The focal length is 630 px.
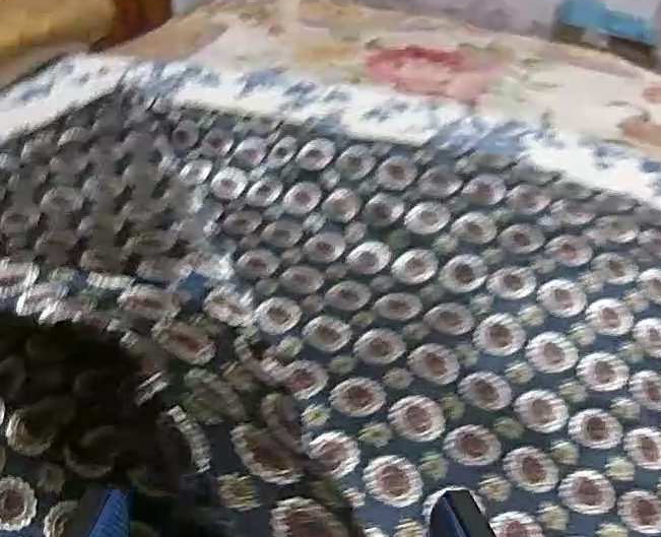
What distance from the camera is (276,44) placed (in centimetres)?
122.5

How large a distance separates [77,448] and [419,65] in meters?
1.132

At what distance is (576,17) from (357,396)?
6.162ft

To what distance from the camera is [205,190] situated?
0.897 feet

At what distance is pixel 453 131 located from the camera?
0.345 meters

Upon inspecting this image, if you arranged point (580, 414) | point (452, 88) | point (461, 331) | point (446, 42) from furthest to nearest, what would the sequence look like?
1. point (446, 42)
2. point (452, 88)
3. point (461, 331)
4. point (580, 414)

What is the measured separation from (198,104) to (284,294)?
7.59 inches

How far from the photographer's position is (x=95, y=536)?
8.9 cm

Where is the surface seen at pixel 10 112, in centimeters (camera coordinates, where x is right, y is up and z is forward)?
(-21.5, 11.2, 37.9)

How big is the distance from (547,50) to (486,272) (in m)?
1.248

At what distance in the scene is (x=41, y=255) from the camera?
18.2 cm

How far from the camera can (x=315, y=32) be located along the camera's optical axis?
129.0 cm

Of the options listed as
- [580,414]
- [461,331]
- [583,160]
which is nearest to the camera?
[580,414]

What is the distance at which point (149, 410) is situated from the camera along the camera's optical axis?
0.121 m

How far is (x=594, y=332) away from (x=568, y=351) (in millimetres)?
15

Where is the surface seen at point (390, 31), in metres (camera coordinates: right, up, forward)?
(0.139, 0.530, 1.324)

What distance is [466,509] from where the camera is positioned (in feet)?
0.329

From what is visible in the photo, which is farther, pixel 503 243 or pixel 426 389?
pixel 503 243

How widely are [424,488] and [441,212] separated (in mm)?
129

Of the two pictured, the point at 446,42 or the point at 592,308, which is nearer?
the point at 592,308

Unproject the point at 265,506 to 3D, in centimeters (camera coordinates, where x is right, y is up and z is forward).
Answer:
(-1.2, -4.6, 11.5)

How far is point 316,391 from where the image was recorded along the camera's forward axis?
0.188 meters

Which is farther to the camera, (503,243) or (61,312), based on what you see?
(503,243)
